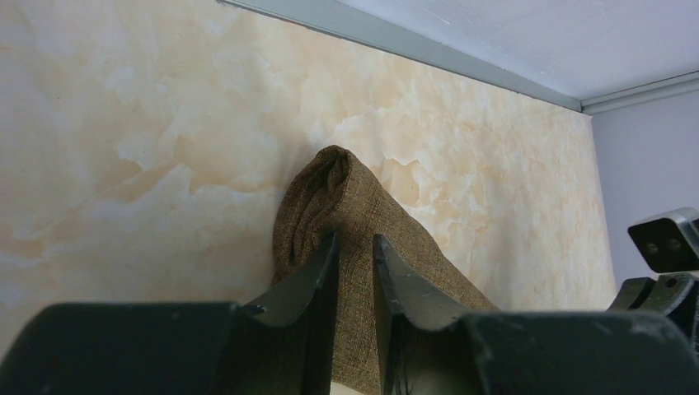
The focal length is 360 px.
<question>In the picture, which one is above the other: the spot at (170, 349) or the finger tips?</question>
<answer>The finger tips.</answer>
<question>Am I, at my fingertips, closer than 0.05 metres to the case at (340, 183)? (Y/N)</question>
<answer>Y.</answer>
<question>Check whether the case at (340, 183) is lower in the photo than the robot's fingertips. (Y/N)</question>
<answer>N.</answer>
